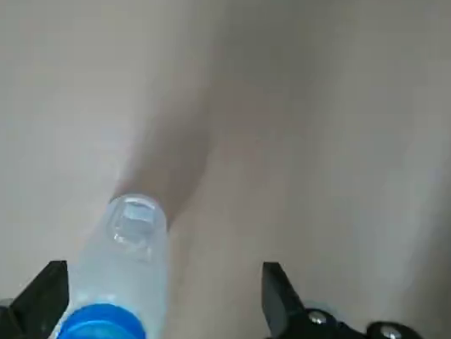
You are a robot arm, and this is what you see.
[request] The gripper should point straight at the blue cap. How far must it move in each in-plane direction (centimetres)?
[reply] Correction is 4.8 centimetres left and 7.1 centimetres down.
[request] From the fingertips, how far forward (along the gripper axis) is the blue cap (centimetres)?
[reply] 5.2 centimetres or so.
